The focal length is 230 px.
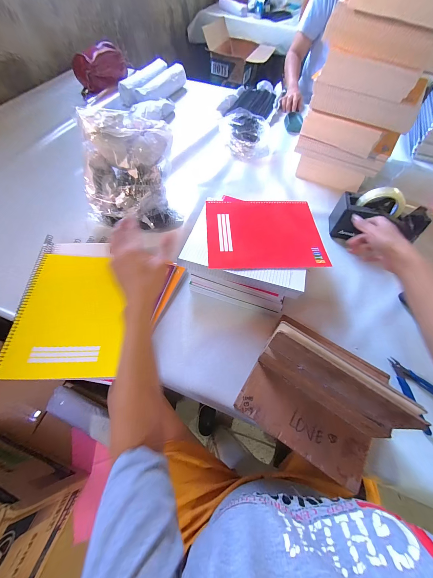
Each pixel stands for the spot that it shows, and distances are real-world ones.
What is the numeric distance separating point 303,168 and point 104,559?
88.0cm

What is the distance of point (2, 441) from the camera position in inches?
24.52

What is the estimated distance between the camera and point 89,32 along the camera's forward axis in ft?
3.758

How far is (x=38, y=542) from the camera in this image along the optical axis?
0.502 m

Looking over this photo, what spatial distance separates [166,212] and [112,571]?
23.34 inches

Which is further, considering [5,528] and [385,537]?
[5,528]

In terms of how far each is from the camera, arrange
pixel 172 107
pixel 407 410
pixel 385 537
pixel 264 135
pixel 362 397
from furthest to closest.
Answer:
pixel 172 107 → pixel 264 135 → pixel 362 397 → pixel 407 410 → pixel 385 537

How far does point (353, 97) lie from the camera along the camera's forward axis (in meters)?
0.544

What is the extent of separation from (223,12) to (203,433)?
9.070ft

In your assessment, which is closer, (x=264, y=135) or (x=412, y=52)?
(x=412, y=52)

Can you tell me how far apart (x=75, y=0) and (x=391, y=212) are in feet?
5.373

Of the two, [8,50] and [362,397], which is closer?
[362,397]

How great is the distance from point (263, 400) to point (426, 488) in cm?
26.3

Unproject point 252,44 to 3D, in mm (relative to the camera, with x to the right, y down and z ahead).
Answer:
(272, -1854, 1712)

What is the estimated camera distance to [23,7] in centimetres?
89.3

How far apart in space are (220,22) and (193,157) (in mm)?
1684

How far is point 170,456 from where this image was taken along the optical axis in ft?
1.299

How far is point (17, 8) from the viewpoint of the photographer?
87.7 cm

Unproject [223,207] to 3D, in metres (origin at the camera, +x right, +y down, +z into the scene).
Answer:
(0.017, -0.192, 0.532)

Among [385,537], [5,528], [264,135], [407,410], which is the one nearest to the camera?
[385,537]

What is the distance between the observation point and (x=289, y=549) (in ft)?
0.658

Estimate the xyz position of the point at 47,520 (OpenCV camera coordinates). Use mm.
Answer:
(-383, 524, 510)

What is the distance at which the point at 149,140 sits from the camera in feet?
1.599
